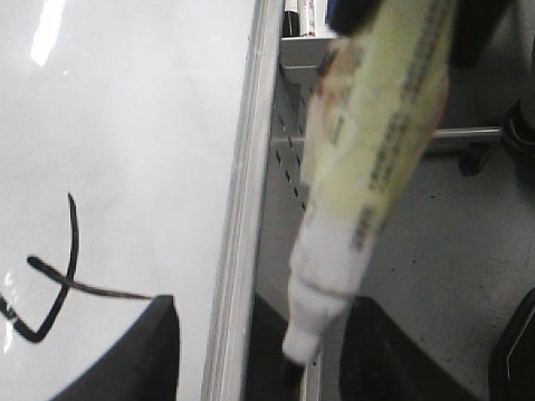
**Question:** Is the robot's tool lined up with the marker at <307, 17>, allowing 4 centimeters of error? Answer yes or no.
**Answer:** no

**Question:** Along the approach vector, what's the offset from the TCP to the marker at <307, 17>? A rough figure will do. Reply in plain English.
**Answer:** Approximately 44 centimeters.

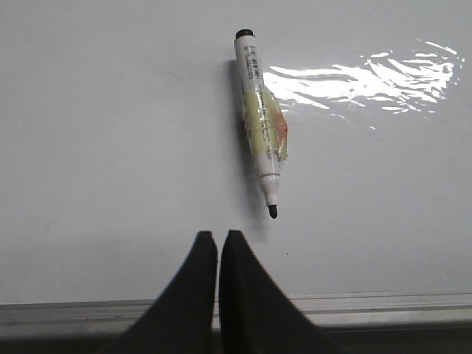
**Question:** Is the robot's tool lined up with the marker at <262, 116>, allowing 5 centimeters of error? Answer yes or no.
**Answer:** yes

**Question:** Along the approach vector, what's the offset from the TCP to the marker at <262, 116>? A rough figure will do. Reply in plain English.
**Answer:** Approximately 14 centimeters.

